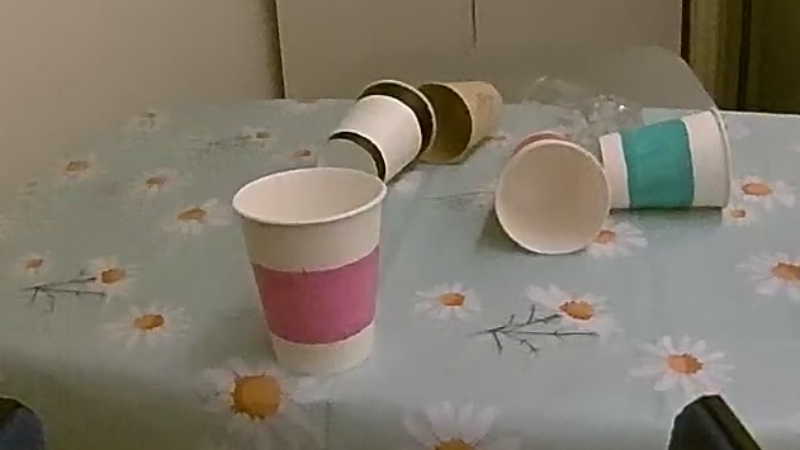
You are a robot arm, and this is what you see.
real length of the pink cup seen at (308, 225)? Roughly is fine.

roughly 11 centimeters

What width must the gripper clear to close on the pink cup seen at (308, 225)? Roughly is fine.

roughly 6 centimeters

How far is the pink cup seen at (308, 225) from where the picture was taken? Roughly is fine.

roughly 36 centimeters

